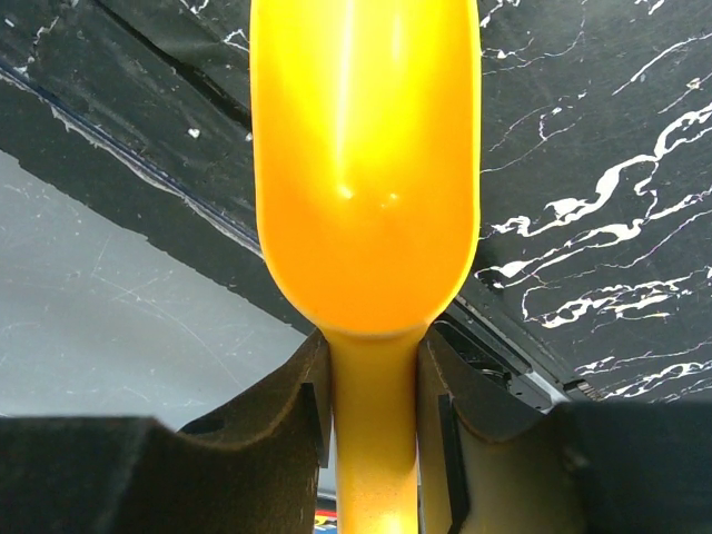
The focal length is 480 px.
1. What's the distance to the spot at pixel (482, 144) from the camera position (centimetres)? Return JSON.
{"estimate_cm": 26.4}
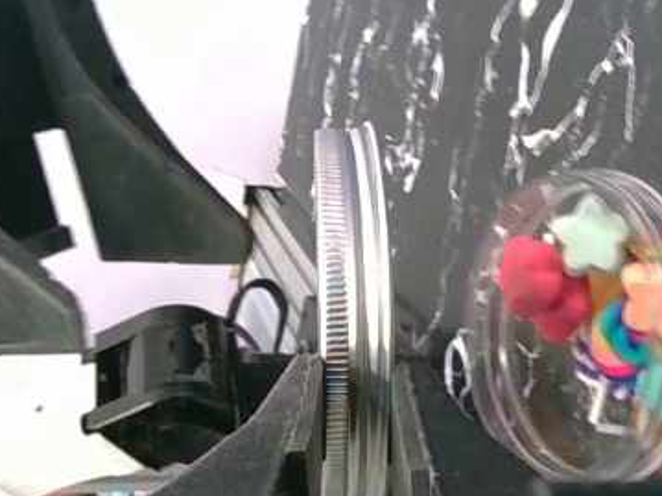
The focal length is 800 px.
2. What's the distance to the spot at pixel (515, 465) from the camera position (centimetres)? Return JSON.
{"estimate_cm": 9.0}
